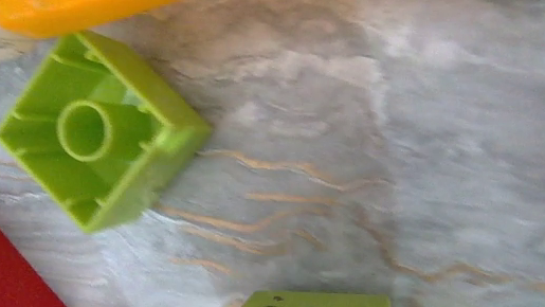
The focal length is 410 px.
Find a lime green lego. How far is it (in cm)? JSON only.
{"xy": [97, 128], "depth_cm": 9.3}
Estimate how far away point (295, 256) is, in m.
0.10
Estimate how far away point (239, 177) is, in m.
0.10
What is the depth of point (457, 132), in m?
0.09
